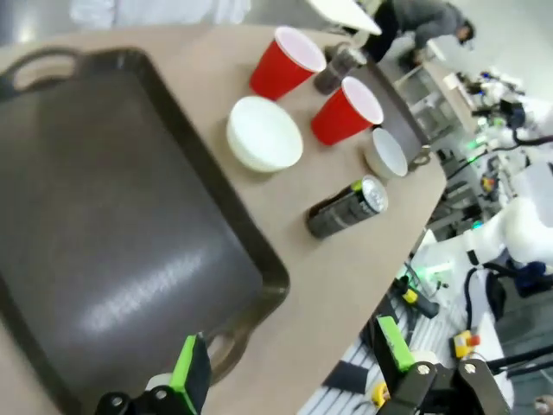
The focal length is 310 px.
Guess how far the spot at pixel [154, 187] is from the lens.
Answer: 0.332 metres.
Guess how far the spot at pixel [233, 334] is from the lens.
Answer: 0.322 metres.
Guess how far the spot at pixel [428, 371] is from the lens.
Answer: 0.080 metres.
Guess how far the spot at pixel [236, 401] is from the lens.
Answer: 0.295 metres.
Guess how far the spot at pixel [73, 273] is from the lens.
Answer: 0.247 metres.
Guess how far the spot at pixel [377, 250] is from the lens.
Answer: 0.547 metres.
